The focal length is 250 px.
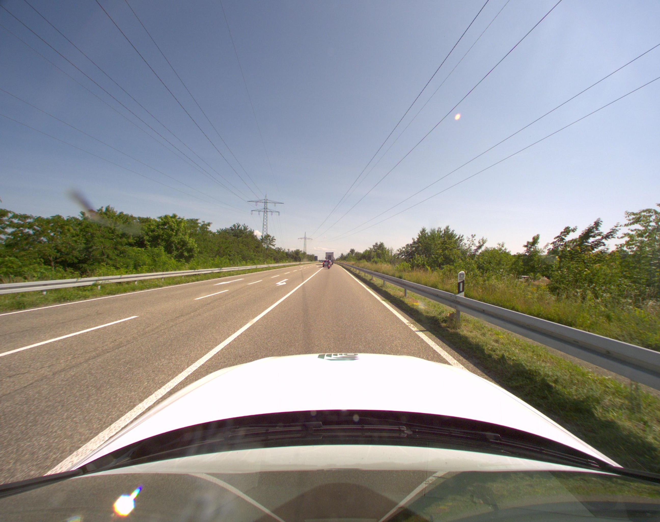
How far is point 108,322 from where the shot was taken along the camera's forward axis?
6190 mm

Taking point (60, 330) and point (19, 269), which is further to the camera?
point (19, 269)

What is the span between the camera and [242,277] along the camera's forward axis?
71.7ft

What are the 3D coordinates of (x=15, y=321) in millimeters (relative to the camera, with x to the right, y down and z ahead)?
(-8220, 1560, 6368)

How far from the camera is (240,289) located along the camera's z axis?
42.1ft

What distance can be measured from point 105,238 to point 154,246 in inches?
221

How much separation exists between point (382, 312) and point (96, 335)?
258 inches

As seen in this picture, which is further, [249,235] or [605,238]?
[249,235]

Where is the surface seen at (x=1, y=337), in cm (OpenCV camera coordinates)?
(-675, 156, 501)

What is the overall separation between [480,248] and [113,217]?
3642cm

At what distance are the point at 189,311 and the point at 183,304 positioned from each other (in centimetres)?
136

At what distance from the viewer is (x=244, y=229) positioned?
217 feet

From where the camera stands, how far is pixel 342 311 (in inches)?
290

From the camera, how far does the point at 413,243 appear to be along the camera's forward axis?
42.0 meters

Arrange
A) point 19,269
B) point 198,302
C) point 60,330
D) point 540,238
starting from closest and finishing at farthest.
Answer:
point 60,330
point 198,302
point 19,269
point 540,238

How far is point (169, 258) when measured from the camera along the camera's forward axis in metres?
24.7

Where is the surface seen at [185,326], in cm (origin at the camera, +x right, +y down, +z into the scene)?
(-345, 153, 572)

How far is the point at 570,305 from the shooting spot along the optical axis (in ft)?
21.8

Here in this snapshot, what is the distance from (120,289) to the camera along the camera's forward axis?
37.1 feet

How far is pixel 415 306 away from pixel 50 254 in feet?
72.7

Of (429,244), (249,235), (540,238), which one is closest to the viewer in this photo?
(540,238)

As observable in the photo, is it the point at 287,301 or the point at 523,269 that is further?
the point at 523,269

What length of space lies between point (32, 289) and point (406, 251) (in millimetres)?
39150
